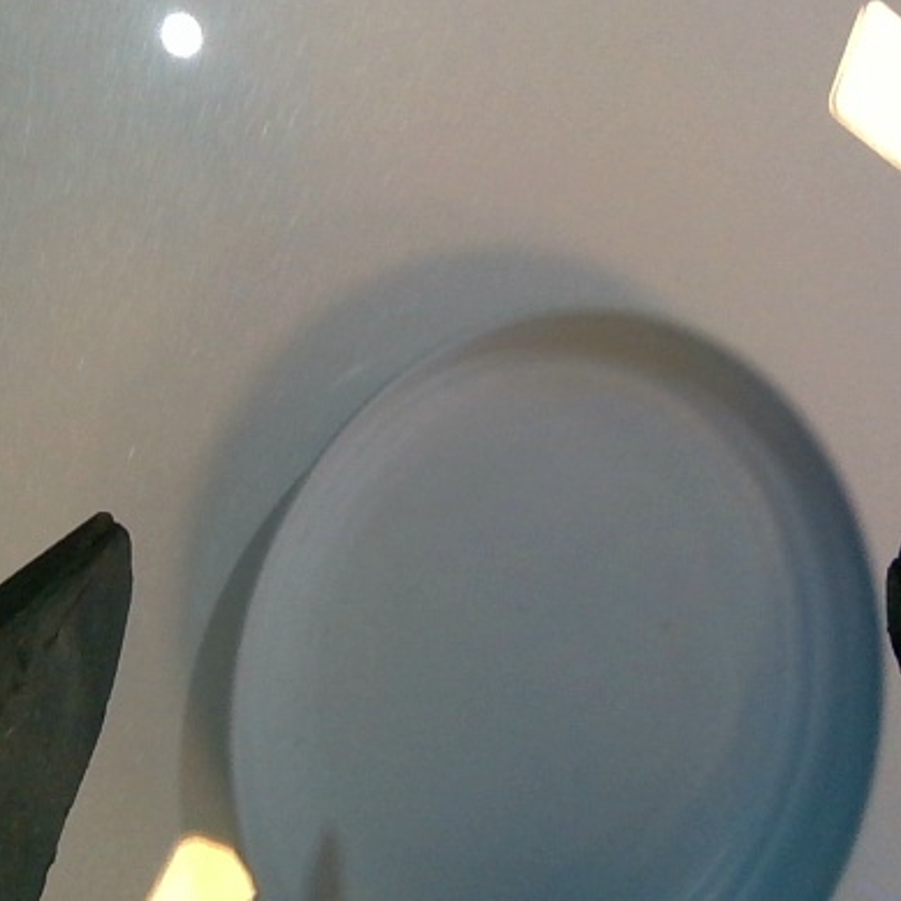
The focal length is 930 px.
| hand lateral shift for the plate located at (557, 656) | 3 centimeters right |
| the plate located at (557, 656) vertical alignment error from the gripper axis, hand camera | 13 centimeters down |
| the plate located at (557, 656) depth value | 26 centimeters |
